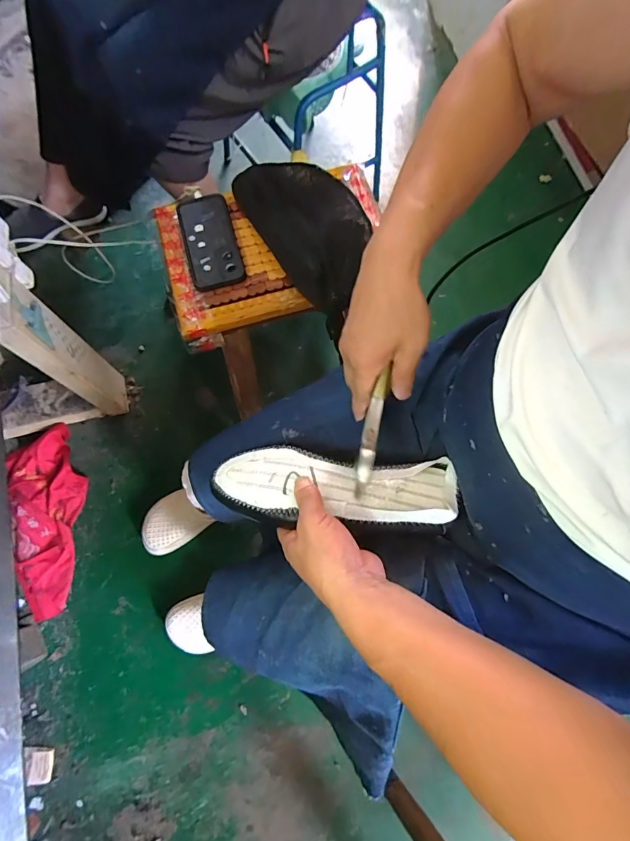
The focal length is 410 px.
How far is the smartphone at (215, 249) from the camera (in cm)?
64.1
